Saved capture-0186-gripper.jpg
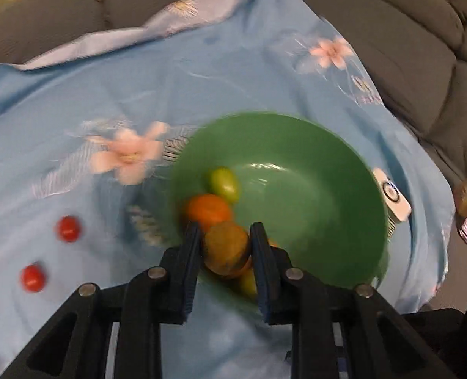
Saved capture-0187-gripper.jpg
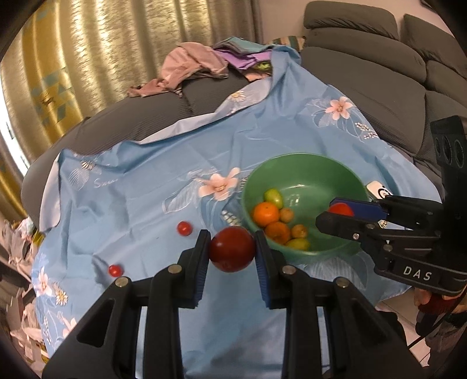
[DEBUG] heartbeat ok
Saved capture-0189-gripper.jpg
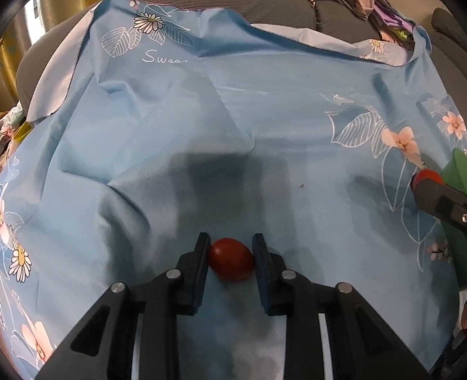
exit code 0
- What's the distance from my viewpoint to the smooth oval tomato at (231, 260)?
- 10.1 centimeters
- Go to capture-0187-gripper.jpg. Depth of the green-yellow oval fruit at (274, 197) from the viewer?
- 32.2 centimeters
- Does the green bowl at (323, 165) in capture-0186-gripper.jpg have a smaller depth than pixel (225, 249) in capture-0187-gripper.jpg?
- no
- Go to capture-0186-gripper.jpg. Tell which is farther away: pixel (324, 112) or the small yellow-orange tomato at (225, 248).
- pixel (324, 112)
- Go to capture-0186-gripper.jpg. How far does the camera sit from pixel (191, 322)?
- 17.1 centimeters
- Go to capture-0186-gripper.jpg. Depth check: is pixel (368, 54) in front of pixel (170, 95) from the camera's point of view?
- no
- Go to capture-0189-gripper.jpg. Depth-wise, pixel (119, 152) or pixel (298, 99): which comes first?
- pixel (119, 152)
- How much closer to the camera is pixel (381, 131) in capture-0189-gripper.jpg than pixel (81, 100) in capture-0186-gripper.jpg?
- 14.7 centimeters
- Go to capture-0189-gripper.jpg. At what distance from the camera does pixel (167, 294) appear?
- 6.3 centimeters
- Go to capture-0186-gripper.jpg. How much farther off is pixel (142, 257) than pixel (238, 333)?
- 4.3 centimeters
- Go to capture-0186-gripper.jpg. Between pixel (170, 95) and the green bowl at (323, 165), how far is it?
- 24.8 centimeters
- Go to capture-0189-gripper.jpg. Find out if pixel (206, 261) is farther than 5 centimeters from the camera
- yes
